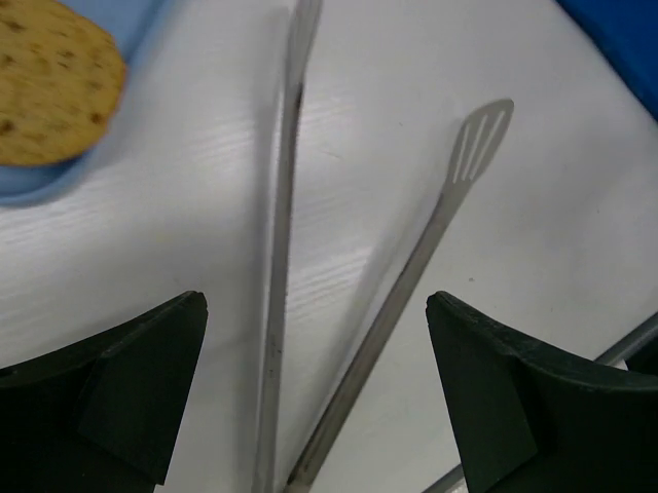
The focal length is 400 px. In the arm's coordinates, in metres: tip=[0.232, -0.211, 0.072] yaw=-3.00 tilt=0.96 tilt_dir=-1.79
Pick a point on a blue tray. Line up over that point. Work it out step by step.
Blue tray: at (134, 21)
Going straight down, the gripper lands at: (263, 282)
Offset right in the image: about -0.059 m
Offset up in the image: about 0.116 m
Image right, in the arm's axes = (cos(yaw), sin(yaw)) = (cos(-3.00), sin(-3.00)) = (-0.990, -0.141)
Image up, in the arm's axes = (-sin(yaw), cos(yaw)) = (0.141, -0.990)
Move = offset right * image right + offset up * image up = -0.059 * (-0.990, -0.141) + 0.116 * (0.141, -0.990) = (0.075, -0.107) m
Goal = tip + move = (0.232, -0.211) + (0.075, -0.107) = (0.307, -0.318) m
Length of the move = sqrt(0.075^2 + (-0.107)^2) = 0.131 m
Lined up to begin with (within 0.02 m)? 0.131 >= 0.02, so no
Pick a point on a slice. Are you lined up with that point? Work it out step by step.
Slice: at (63, 67)
Going straight down, the gripper lands at: (263, 282)
Offset right in the image: about -0.082 m
Offset up in the image: about 0.082 m
Image right, in the arm's axes = (cos(yaw), sin(yaw)) = (cos(-3.00), sin(-3.00)) = (-0.990, -0.141)
Image up, in the arm's axes = (-sin(yaw), cos(yaw)) = (0.141, -0.990)
Move = offset right * image right + offset up * image up = -0.082 * (-0.990, -0.141) + 0.082 * (0.141, -0.990) = (0.093, -0.070) m
Goal = tip + move = (0.232, -0.211) + (0.093, -0.070) = (0.325, -0.281) m
Length of the move = sqrt(0.093^2 + (-0.070)^2) = 0.116 m
Lined up (within 0.02 m)? 0.116 >= 0.02, so no
